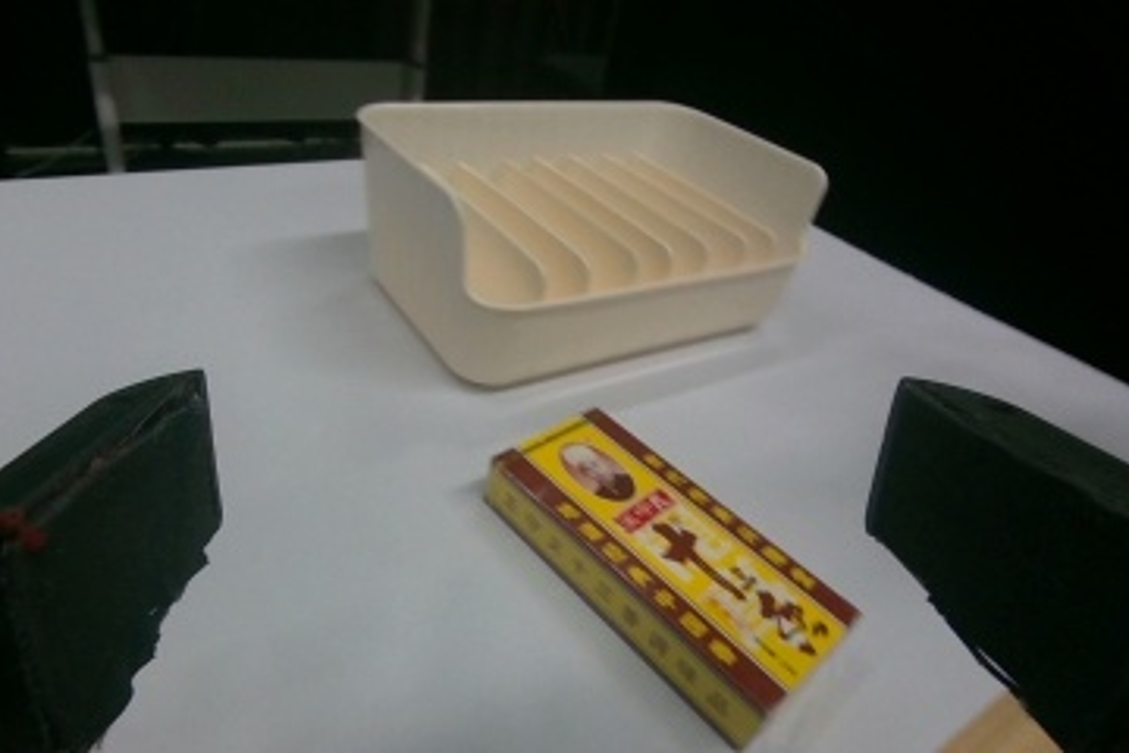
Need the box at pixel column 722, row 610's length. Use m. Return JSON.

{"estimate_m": 0.116}

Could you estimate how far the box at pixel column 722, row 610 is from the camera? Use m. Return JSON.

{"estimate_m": 0.211}

